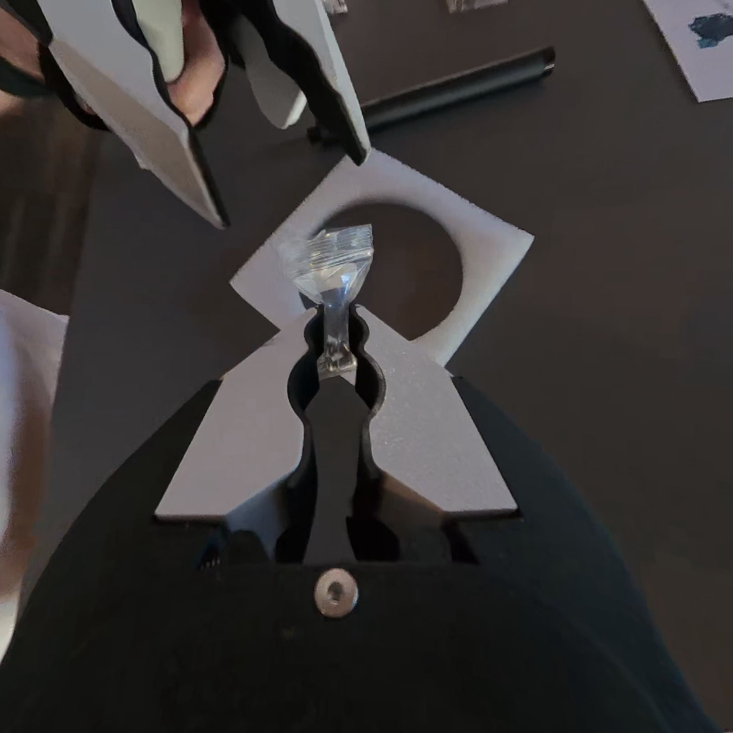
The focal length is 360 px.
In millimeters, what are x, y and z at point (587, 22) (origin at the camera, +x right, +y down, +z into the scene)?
(149, -236, 240)

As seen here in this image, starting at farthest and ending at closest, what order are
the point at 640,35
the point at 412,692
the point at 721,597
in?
the point at 640,35
the point at 721,597
the point at 412,692

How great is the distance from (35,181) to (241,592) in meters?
2.23

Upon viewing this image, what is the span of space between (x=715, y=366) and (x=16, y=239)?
214.5 cm

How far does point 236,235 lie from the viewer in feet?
0.68

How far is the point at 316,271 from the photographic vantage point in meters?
0.12

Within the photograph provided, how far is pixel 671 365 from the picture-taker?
0.19 m

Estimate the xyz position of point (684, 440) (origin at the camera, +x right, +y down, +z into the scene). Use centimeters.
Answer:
(14.5, 3.2, 18.1)

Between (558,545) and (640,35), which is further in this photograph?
(640,35)

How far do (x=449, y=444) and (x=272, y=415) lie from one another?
0.04 m

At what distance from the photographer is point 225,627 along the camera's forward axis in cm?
4.9

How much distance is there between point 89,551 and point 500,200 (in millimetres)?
233

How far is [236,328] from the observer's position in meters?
0.20

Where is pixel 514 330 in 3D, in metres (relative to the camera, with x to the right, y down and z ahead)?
(0.075, -0.020, 0.193)

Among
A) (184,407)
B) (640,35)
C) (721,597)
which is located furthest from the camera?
(640,35)

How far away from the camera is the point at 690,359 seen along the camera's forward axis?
18.9 cm

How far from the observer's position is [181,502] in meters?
0.07

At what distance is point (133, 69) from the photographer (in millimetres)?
92

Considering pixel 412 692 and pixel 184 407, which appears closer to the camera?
pixel 412 692

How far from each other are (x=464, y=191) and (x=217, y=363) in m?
0.17

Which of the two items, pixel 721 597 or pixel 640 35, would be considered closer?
pixel 721 597

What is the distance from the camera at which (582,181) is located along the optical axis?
0.697 ft

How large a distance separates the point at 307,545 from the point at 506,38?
33.7 cm
